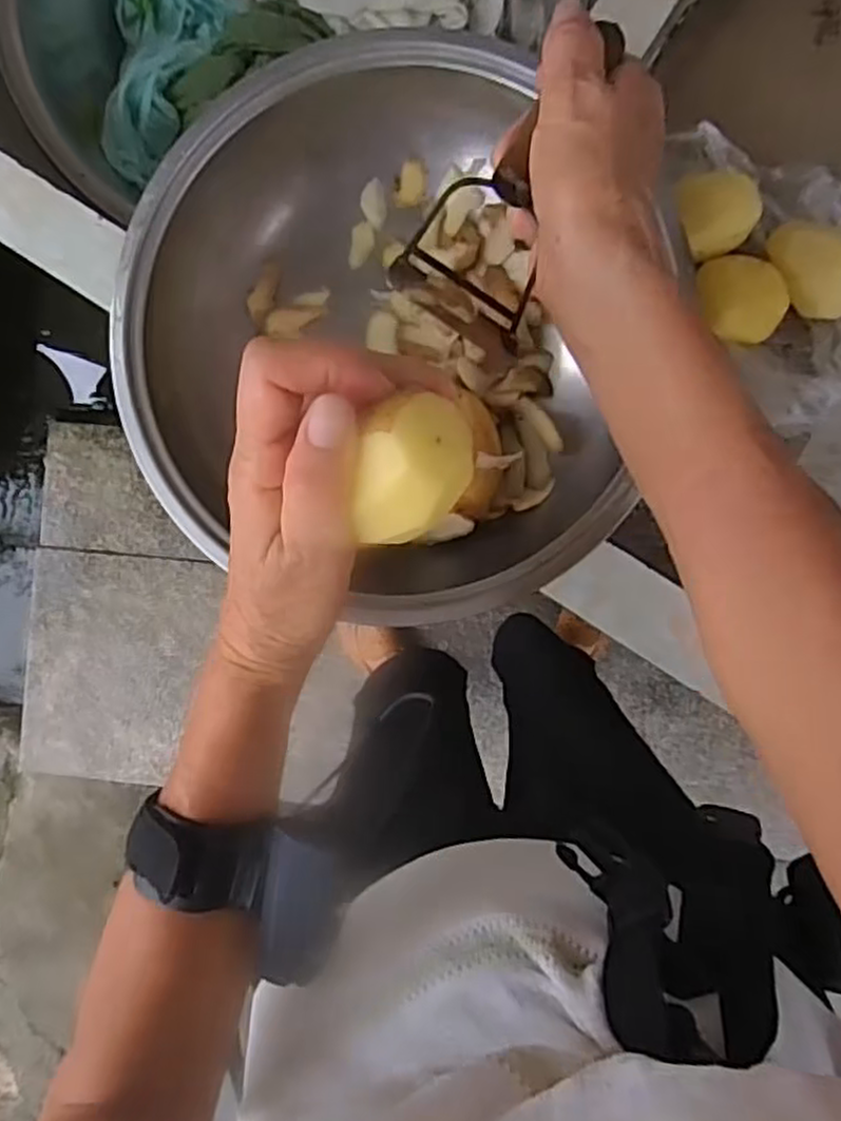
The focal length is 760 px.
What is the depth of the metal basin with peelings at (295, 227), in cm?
40.0
